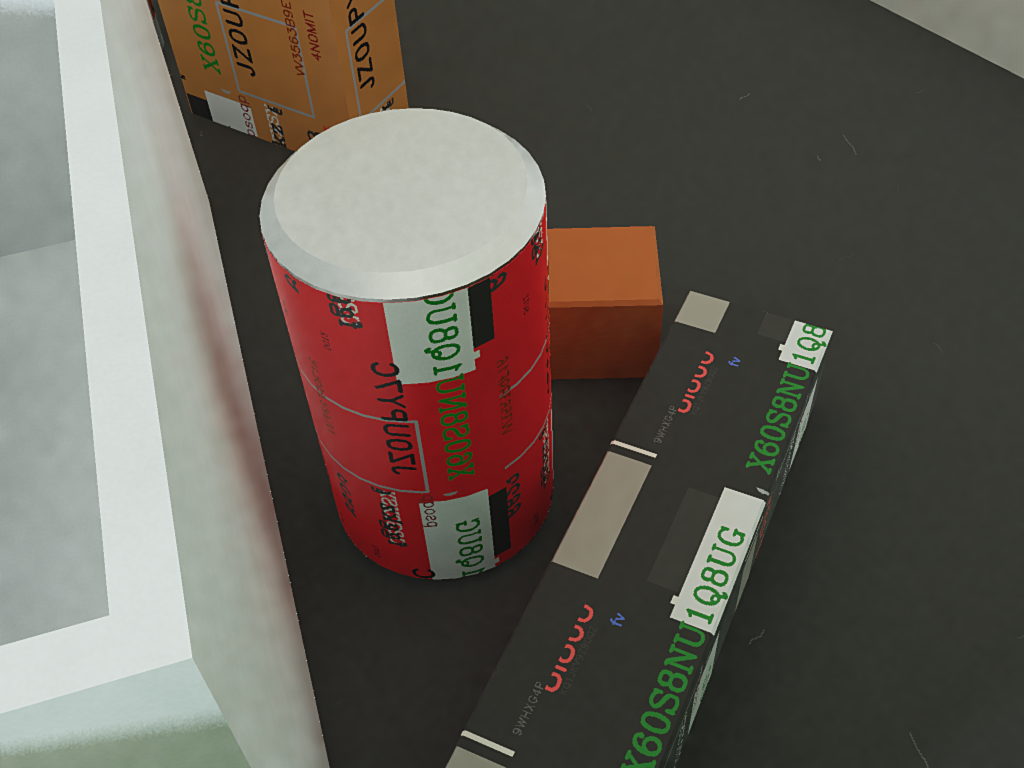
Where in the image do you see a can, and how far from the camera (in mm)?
(421, 333), 252 mm

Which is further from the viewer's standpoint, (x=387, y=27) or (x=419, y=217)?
(x=387, y=27)

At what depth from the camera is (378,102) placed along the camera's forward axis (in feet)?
1.476

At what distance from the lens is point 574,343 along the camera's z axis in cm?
36.9

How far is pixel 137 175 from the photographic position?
0.211 m

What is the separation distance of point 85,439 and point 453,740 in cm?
15.9

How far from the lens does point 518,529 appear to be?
32.6 cm

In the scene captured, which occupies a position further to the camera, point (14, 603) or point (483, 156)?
point (14, 603)

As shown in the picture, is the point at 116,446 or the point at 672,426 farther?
the point at 672,426

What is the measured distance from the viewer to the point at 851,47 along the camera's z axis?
0.502 metres

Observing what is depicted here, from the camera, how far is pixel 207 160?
469mm

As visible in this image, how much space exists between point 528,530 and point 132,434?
19.0 cm

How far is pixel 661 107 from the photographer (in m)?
0.479

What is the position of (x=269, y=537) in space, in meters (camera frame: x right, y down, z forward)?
(-0.063, 0.040, 0.301)

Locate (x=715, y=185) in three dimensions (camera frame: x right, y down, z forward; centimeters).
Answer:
(7.9, -7.7, 44.5)

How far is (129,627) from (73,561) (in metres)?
0.223

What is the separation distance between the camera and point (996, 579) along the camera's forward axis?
12.88 inches

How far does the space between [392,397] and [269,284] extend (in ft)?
0.549
